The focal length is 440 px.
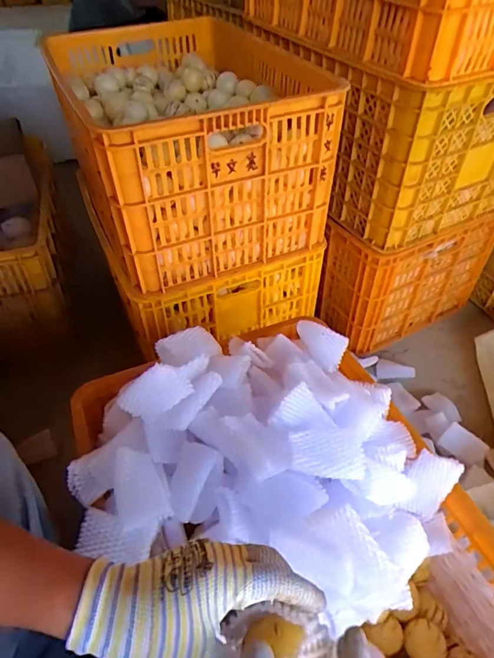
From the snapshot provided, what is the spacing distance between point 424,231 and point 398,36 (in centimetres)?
35.3

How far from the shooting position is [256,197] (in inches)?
30.61

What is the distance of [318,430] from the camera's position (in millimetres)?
510

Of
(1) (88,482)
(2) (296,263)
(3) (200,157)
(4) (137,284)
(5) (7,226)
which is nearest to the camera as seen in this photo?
(1) (88,482)

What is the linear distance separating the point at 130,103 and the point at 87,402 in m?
0.609

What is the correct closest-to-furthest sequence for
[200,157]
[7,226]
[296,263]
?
[200,157]
[296,263]
[7,226]

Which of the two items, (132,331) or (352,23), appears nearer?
(352,23)

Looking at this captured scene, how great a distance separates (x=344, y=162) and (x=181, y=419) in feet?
2.147

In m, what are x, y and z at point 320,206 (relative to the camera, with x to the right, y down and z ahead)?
(0.142, -0.236, 0.848)

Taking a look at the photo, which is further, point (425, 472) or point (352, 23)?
point (352, 23)

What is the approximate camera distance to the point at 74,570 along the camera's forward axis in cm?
30.1

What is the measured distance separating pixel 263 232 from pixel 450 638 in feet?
2.265

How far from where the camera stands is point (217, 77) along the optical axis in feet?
3.211

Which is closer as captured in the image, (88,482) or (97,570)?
(97,570)

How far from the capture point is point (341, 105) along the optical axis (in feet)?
2.371

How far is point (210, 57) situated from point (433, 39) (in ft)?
2.244

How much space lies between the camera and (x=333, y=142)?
0.770 metres

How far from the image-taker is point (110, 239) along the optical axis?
0.918 metres

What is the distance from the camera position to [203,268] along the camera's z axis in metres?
0.842

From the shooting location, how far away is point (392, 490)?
509mm

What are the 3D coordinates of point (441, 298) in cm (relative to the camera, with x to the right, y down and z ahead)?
(49.5, -7.7, 112.4)

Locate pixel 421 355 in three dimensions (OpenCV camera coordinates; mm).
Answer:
(444, 68, 1127)

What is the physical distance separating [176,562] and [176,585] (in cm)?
1.7
